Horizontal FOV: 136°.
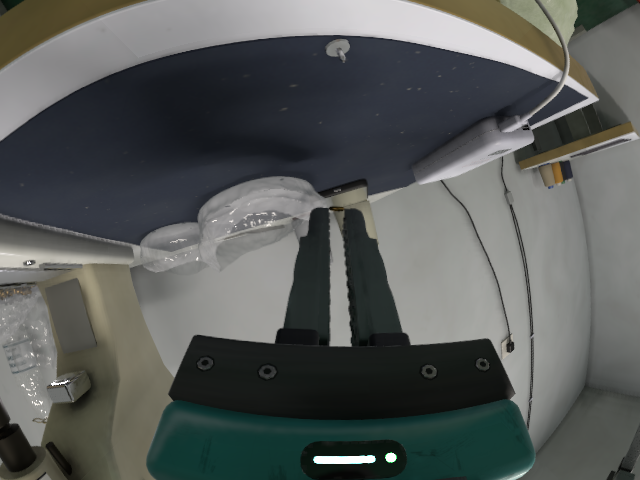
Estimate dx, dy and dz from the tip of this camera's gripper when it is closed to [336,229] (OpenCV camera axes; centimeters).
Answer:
(3.3, -1.5, 52.9)

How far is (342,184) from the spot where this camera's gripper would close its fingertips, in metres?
0.172

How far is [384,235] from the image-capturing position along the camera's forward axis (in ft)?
2.415

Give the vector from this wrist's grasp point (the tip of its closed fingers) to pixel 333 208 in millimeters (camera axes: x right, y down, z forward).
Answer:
(-2, -6, -8)

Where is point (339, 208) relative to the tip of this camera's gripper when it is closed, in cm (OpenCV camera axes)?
(0.2, -0.6, -0.8)

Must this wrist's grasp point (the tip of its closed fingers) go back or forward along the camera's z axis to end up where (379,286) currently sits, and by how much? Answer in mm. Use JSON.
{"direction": "back", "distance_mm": 70}

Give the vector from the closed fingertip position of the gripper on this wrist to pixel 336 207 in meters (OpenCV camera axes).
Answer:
(0.000, -0.007, -0.008)

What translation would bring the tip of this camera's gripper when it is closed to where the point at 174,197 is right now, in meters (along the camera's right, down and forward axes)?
(-0.119, -0.020, 0.013)

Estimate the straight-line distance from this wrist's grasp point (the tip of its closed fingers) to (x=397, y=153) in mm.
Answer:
123

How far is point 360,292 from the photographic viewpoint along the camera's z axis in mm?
95

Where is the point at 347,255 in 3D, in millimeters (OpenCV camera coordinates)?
(13, 7, 125)

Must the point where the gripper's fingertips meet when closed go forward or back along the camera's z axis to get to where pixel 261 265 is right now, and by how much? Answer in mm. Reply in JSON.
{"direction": "forward", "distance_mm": 466}

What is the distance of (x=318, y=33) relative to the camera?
68 mm

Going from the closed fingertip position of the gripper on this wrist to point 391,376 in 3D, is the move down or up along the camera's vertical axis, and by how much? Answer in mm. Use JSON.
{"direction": "down", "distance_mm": 43}

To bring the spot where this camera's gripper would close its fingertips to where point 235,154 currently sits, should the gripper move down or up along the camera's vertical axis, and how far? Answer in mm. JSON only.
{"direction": "up", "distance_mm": 37}

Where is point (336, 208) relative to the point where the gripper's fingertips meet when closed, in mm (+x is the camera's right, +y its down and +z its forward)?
(0, -6, -8)

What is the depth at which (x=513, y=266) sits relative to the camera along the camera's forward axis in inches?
35.82
